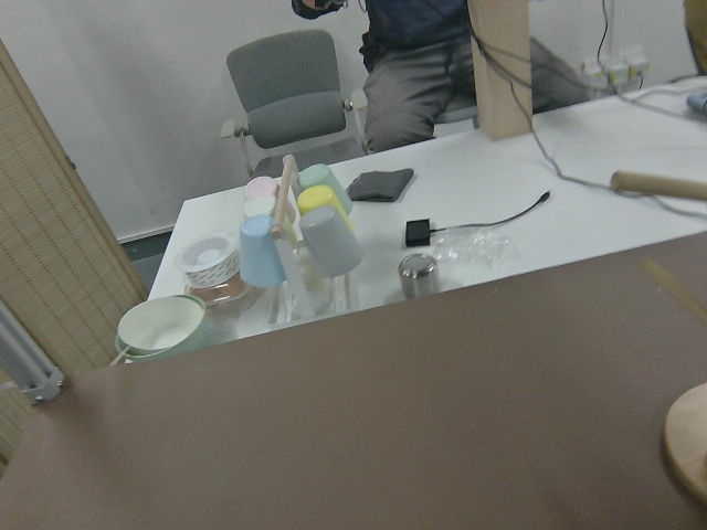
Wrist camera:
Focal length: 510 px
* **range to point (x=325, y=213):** 66.9cm
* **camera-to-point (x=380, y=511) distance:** 39.8cm
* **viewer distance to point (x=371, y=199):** 102.0cm
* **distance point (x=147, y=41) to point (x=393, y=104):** 126.8cm
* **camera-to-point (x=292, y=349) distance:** 57.2cm
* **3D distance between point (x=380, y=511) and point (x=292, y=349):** 21.9cm
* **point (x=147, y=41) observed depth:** 203.8cm
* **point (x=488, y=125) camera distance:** 114.7cm
